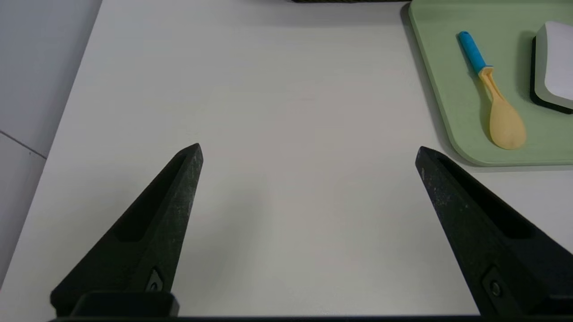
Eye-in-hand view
**Question:** Is the surface at (46, 172) farther from the camera than the surface at (186, 301), or is it the other way around?
**Answer:** the surface at (46, 172)

**Question:** Is the surface at (379, 252) farther from the camera than the surface at (246, 54), or is it the other way around?
**Answer:** the surface at (246, 54)

**Question:** Is the surface at (482, 142) farther from the camera than the surface at (258, 292), or is it the other way around?
**Answer:** the surface at (482, 142)

**Question:** Tell me how far into the scene the spoon at (494, 95) sits, measured from the camera. Answer in cm. Roughly is fine. Say it as you would aloud.
**Answer:** thirty-three centimetres

**Question:** Compute the depth of the surface at (411, 112) in camera coordinates. Answer in cm. Roughly is fine. Say it as you would aloud.
**Answer:** thirty-three centimetres

